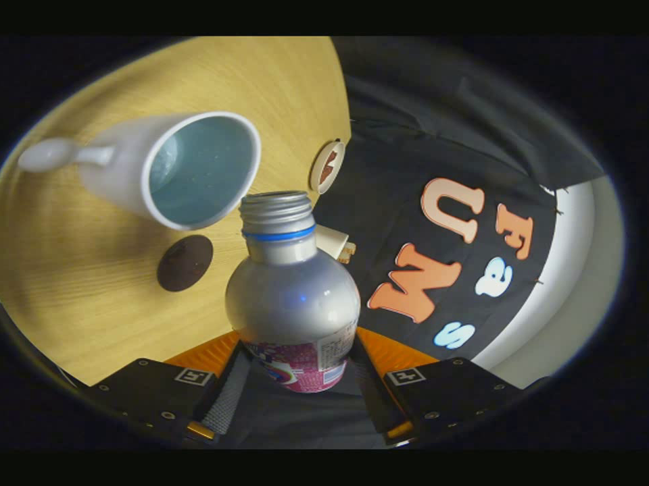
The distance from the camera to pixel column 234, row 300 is 0.094 m.
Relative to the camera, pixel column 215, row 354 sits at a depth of 0.092 m.
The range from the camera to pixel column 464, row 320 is 0.759 m.
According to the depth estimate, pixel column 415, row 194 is 0.829 m from the camera.
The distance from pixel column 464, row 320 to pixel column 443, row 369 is 0.955 m.
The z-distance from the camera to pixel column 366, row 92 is 0.658 m.
